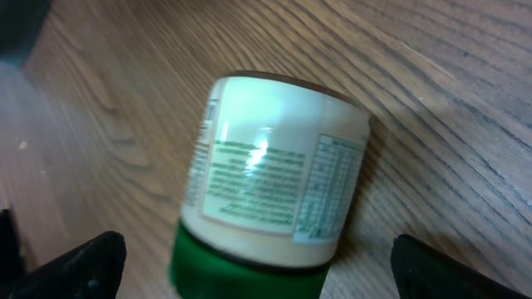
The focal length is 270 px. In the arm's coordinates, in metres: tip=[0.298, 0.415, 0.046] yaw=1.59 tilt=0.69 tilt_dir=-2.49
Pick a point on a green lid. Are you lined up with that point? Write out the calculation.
Green lid: at (208, 276)
Going straight down, the gripper lands at: (263, 247)
Offset right in the picture ≈ -0.015 m
Offset up in the picture ≈ -0.009 m
Picture right, in the arm's axes = (cos(yaw), sin(yaw)) = (cos(1.59), sin(1.59)) = (-0.019, 1.000)
Picture up, in the arm's axes = (-sin(yaw), cos(yaw)) = (-1.000, -0.019)
Move = offset right * picture right + offset up * picture up = -0.015 * (-0.019, 1.000) + (-0.009) * (-1.000, -0.019) = (0.009, -0.015) m
New position = tip + move = (0.298, 0.415) + (0.009, -0.015) = (0.307, 0.400) m
Length of the move = sqrt(0.009^2 + (-0.015)^2) = 0.017 m
Lined up (within 0.02 m)? 0.017 < 0.02, so yes
